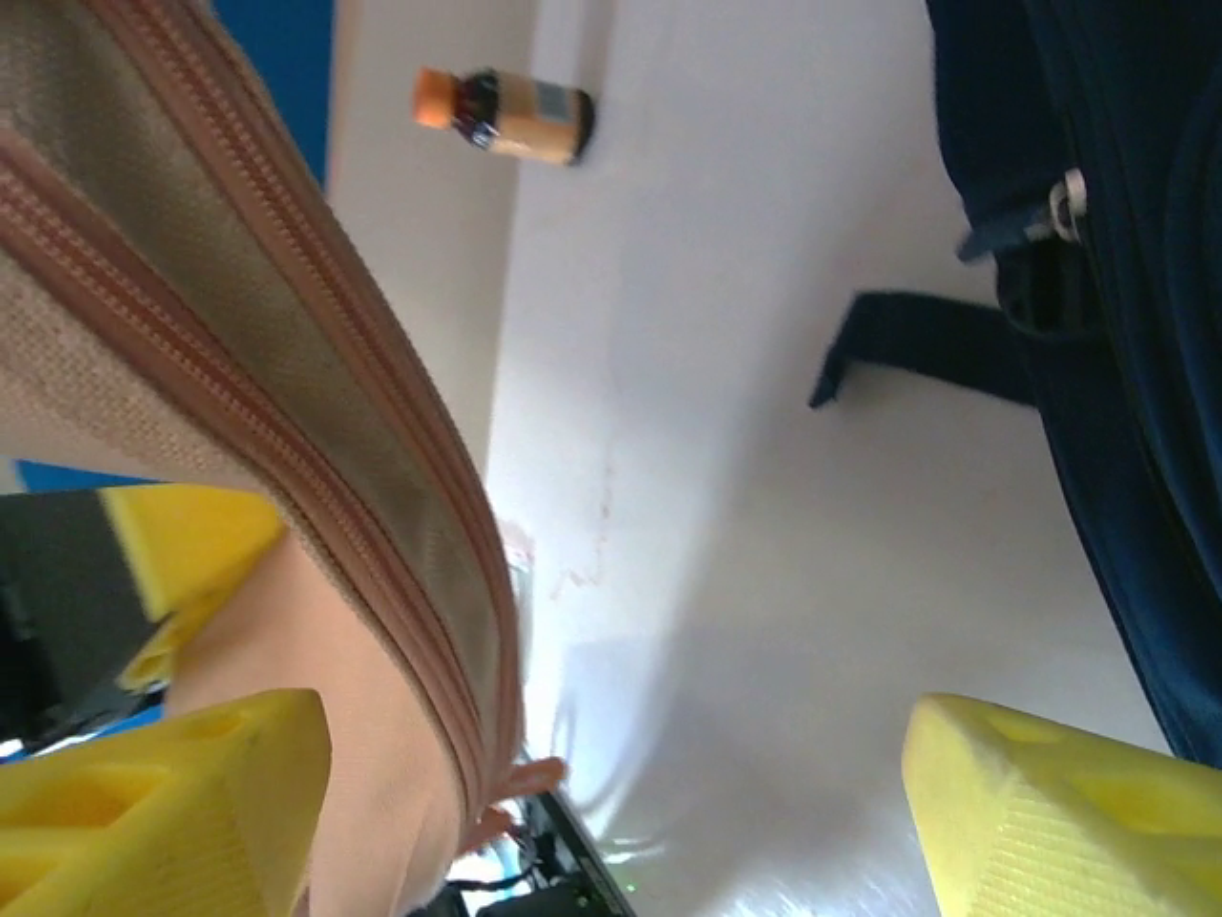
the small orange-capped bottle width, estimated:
0.04 metres
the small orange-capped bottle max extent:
0.10 metres
